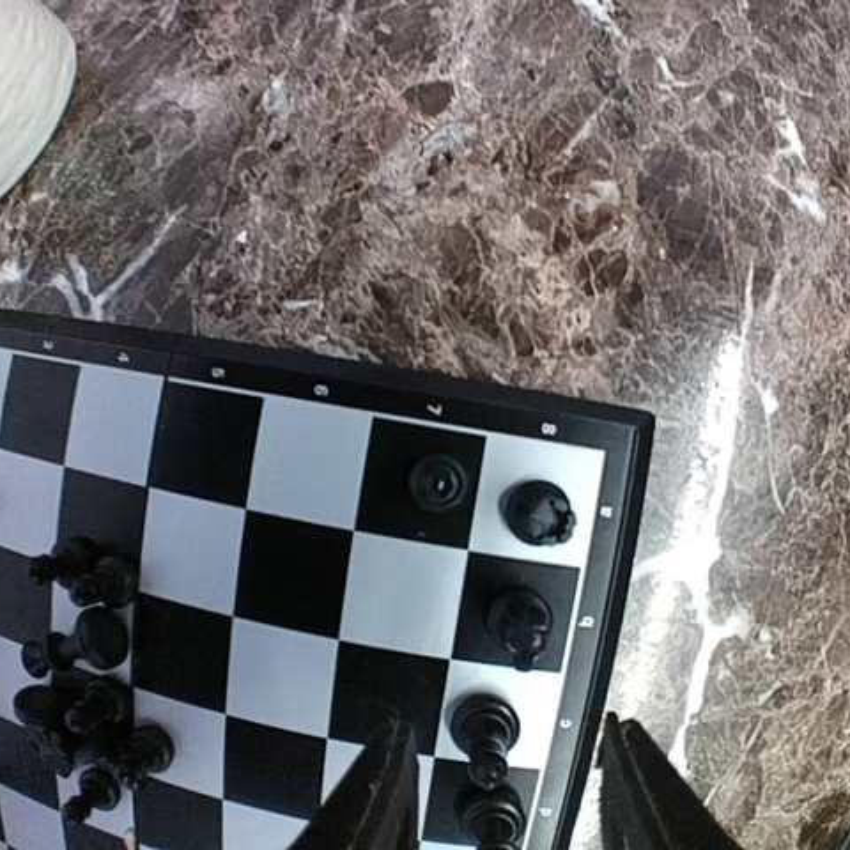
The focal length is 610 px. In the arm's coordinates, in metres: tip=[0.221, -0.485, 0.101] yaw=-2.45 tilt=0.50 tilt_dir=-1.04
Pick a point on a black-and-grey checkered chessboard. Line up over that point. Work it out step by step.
Black-and-grey checkered chessboard: pixel (307, 610)
Spot straight below the gripper: (484, 642)
Error right in the image ~ -0.049 m
Error up in the image ~ 0.010 m
Image right, in the arm's axes = (cos(yaw), sin(yaw)) = (cos(-2.45), sin(-2.45)) = (-0.770, -0.638)
Image up, in the arm's axes = (-sin(yaw), cos(yaw)) = (0.638, -0.770)
Move = error right * image right + error up * image up = -0.049 * (-0.770, -0.638) + 0.010 * (0.638, -0.770) = (0.044, 0.024) m
Goal = tip + move = (0.221, -0.485) + (0.044, 0.024) = (0.265, -0.461) m
Distance to move = sqrt(0.044**2 + 0.024**2) = 0.050 m
Lined up before the move (within 0.02 m)? 0.050 >= 0.02, so no
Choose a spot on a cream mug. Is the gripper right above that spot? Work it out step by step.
Cream mug: pixel (27, 98)
Spot straight below the gripper: (484, 642)
Error right in the image ~ -0.165 m
Error up in the image ~ 0.179 m
Image right, in the arm's axes = (cos(yaw), sin(yaw)) = (cos(-2.45), sin(-2.45)) = (-0.770, -0.638)
Image up, in the arm's axes = (-sin(yaw), cos(yaw)) = (0.638, -0.770)
Move = error right * image right + error up * image up = -0.165 * (-0.770, -0.638) + 0.179 * (0.638, -0.770) = (0.241, -0.033) m
Goal = tip + move = (0.221, -0.485) + (0.241, -0.033) = (0.462, -0.518) m
Distance to move = sqrt(0.241**2 + (-0.033)**2) = 0.243 m
Lined up (within 0.02 m)? 0.243 >= 0.02, so no
